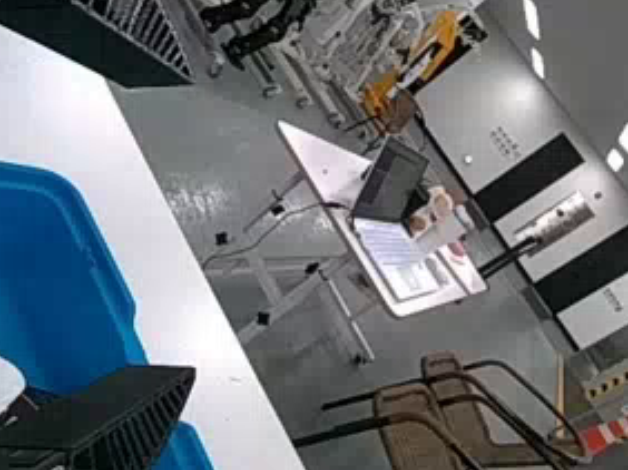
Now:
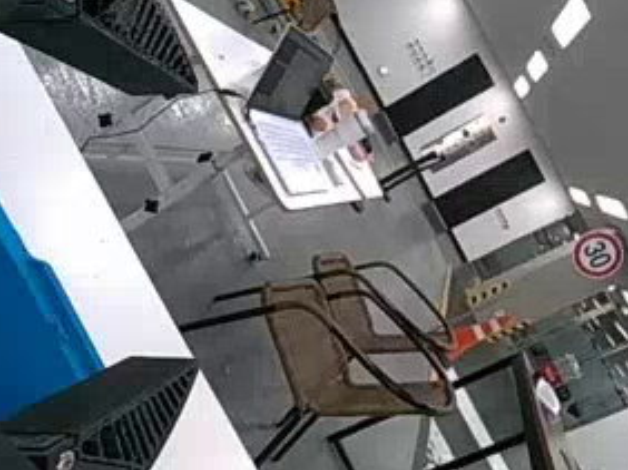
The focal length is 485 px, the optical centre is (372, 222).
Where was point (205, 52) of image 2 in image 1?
[310, 167]
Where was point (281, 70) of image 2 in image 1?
[381, 177]
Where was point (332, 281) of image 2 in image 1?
[443, 385]
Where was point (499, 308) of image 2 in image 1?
[626, 403]
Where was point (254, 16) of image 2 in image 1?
[345, 126]
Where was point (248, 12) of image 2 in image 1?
[339, 122]
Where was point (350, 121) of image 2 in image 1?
[449, 218]
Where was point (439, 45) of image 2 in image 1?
[523, 129]
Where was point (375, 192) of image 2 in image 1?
[479, 287]
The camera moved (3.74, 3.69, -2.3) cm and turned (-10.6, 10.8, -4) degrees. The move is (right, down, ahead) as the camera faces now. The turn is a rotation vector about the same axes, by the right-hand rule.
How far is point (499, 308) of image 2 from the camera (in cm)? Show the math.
Match in image 1: (626, 403)
Lens distortion: small
Corrected for the turn = (626, 403) rotated by (10.6, -10.8, 4) degrees = (501, 309)
Disparity in x = 501 - 499 = 2 px, too small to triangulate
Depth by eye: about 812.8 cm
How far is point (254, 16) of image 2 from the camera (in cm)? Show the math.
Match in image 1: (345, 126)
Lens distortion: small
Corrected for the turn = (345, 126) rotated by (10.6, -10.8, 4) degrees = (257, 18)
Disparity in x = 257 - 254 = 3 px, too small to triangulate
Depth by eye: about 449.3 cm
